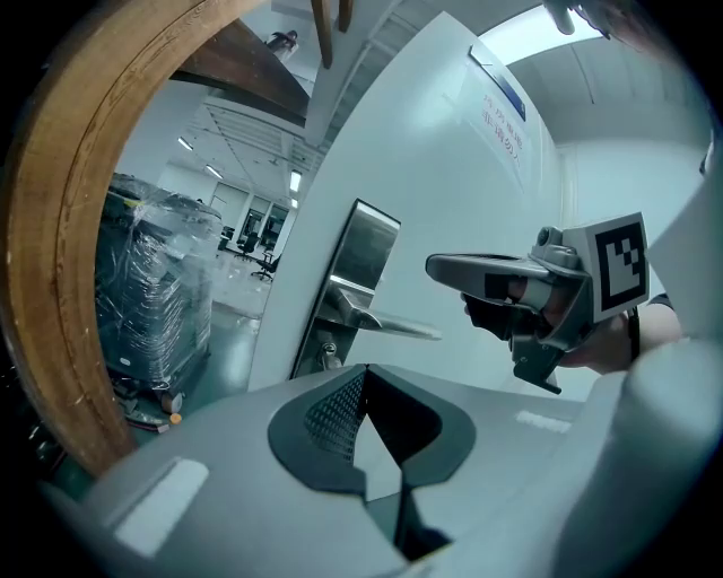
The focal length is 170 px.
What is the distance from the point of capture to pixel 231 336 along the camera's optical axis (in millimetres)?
1248

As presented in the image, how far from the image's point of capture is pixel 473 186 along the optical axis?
0.26 metres

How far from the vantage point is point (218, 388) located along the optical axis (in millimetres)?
782

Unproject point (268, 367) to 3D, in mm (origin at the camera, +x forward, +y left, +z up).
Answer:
(203, 132, -114)

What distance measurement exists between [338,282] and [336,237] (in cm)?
5.5

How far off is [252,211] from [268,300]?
5102 mm

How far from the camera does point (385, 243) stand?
217mm

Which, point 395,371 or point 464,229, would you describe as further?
point 464,229

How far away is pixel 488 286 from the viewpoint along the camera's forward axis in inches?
4.63

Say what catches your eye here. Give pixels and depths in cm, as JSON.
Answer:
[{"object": "keyhole cylinder", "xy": [328, 357], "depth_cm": 21.4}, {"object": "lever handle", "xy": [383, 326], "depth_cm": 17.6}]

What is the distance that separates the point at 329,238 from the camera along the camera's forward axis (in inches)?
7.80

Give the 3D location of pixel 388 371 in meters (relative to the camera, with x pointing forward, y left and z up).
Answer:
(0.097, -0.015, -0.053)

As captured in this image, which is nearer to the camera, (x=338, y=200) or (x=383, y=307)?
(x=338, y=200)

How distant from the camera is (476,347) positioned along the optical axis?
1.168 ft

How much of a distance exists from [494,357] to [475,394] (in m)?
0.50

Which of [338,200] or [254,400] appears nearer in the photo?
[254,400]

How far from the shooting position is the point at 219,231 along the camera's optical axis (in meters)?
0.74

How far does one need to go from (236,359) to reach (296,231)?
1.41m
